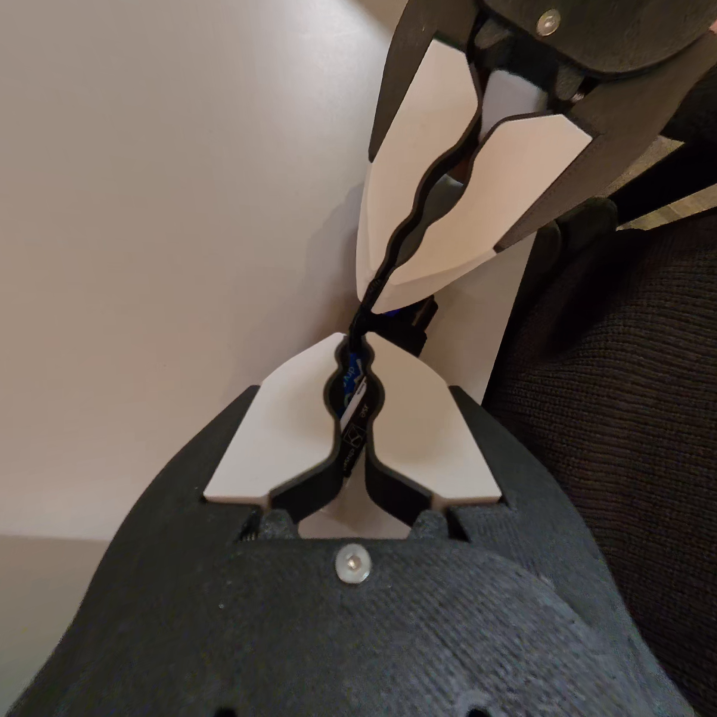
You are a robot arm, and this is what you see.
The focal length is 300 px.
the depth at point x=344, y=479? 17 centimeters
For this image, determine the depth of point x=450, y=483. 7 centimeters
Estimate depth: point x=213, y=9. 16 centimeters
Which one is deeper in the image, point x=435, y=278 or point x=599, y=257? Point x=599, y=257
